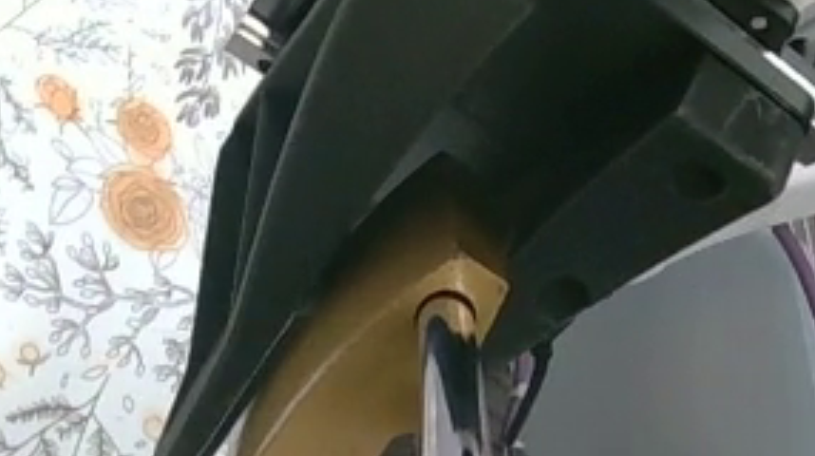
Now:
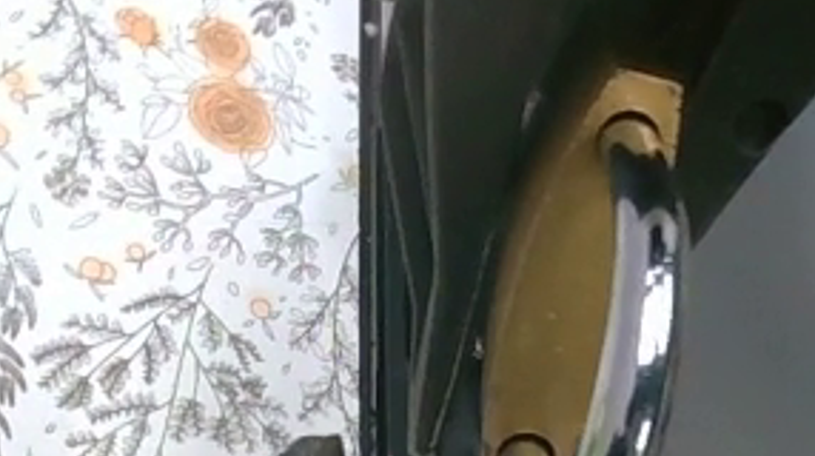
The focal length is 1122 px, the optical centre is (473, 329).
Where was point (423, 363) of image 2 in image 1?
moved
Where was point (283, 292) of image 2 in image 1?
hidden
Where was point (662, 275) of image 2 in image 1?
moved
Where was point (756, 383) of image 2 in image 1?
out of view
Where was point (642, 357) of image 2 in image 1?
moved
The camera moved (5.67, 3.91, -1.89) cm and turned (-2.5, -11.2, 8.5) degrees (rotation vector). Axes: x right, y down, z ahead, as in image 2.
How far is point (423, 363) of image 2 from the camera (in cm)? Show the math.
Same point in image 1: it moved, so can't triangulate
Depth: about 19.3 cm
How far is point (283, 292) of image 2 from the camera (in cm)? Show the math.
Same point in image 1: hidden, so can't triangulate
Depth: about 47.4 cm
